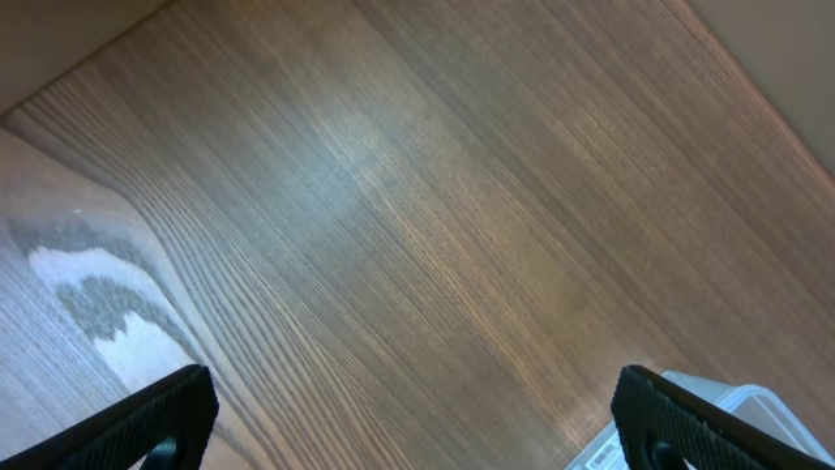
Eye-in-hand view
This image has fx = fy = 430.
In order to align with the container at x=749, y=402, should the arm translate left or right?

right

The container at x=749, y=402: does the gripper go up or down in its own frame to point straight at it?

down

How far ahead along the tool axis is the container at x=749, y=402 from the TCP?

0.158 meters

